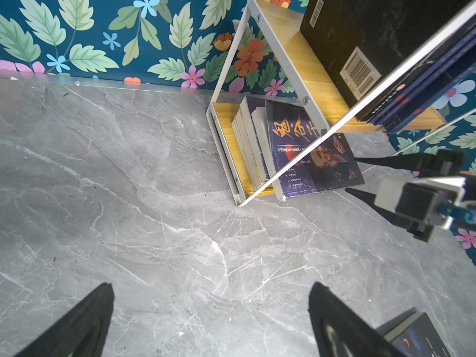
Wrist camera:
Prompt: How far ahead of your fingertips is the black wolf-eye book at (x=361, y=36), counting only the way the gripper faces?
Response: Approx. 15.8 centimetres.

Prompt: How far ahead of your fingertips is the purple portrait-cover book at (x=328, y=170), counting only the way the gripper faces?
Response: Approx. 25.8 centimetres.

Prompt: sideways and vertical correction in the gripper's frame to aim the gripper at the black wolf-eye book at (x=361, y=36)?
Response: The gripper should go 14.2 centimetres right and 11.7 centimetres up.

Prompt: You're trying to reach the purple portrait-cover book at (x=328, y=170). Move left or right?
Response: Right!

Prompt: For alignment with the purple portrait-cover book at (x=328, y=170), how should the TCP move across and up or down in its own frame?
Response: You'd move 20.9 centimetres right and 5.4 centimetres down.

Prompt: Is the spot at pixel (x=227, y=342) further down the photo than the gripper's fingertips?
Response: Yes.

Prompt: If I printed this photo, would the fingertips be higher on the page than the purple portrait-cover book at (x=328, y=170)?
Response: No.

